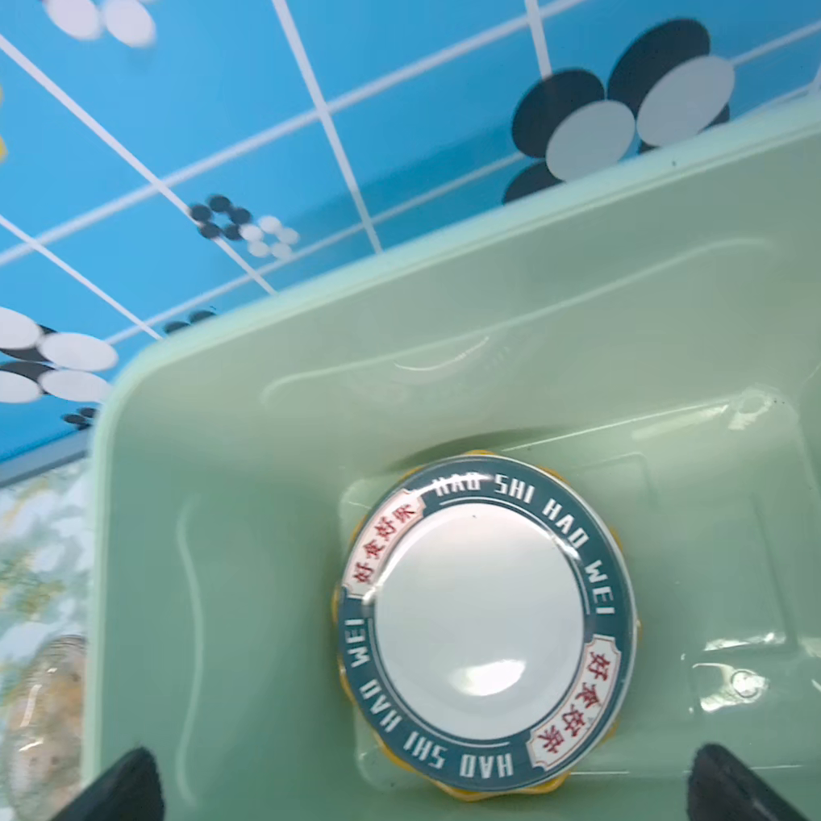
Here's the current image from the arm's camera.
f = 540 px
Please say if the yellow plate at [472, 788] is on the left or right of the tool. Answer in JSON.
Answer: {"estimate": "right"}
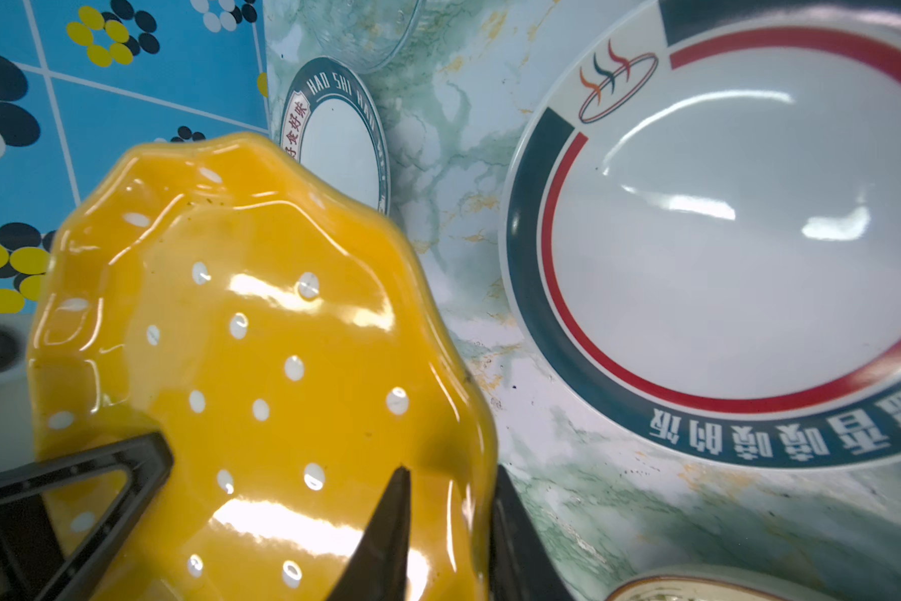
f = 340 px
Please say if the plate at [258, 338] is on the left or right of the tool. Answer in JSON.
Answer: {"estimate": "left"}
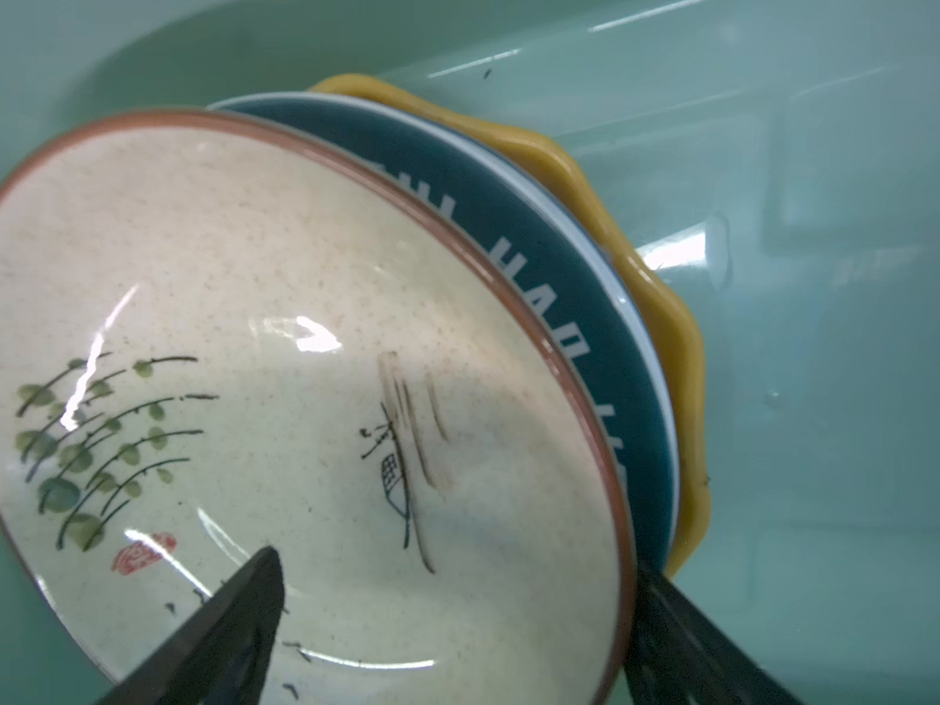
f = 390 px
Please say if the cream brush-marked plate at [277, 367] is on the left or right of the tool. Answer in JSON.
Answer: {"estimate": "left"}
